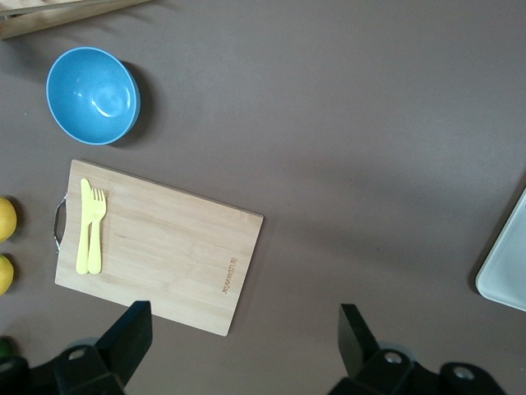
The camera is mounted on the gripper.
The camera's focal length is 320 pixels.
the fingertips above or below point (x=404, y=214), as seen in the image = below
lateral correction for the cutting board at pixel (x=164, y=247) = left
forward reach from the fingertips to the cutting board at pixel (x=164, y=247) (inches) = 14.9
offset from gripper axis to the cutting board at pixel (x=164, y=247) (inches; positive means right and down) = -6.4, 2.0
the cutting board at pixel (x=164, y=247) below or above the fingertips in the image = above
